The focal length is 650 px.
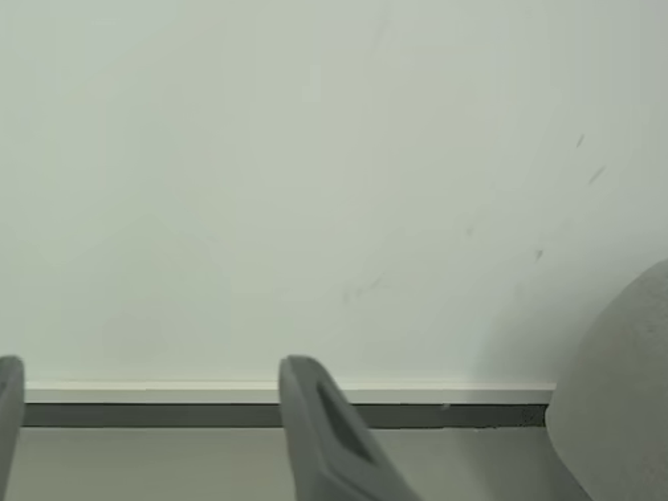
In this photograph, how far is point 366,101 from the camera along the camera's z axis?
68.4 cm

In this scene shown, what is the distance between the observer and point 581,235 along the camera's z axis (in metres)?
0.82

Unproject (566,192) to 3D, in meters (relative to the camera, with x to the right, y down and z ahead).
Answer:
(0.241, -0.057, 0.789)

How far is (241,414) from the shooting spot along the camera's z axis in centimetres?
79.4

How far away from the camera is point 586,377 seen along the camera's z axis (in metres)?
0.70

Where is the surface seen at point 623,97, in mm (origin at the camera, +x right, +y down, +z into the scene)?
(280, -148, 761)

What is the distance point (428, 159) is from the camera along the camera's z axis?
28.61 inches

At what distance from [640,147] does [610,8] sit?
0.502ft

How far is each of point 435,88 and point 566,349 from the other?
0.39 meters

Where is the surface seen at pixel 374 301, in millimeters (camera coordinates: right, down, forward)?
(45, 60, 779)

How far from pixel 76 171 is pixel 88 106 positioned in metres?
0.07

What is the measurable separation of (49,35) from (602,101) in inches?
21.61

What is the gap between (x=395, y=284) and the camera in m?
0.78

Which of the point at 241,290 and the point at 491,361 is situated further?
the point at 491,361

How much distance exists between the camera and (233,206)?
2.245 ft

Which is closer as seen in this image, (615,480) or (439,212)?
(615,480)

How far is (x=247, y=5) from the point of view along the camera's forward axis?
2.018ft

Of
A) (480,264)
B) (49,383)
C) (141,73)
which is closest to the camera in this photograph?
(141,73)

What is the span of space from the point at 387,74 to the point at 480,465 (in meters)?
0.48

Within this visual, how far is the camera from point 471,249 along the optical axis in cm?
78.6

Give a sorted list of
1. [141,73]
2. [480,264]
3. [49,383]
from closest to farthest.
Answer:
1. [141,73]
2. [49,383]
3. [480,264]

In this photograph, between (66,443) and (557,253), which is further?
(557,253)

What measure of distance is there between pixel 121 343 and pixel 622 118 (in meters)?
0.58
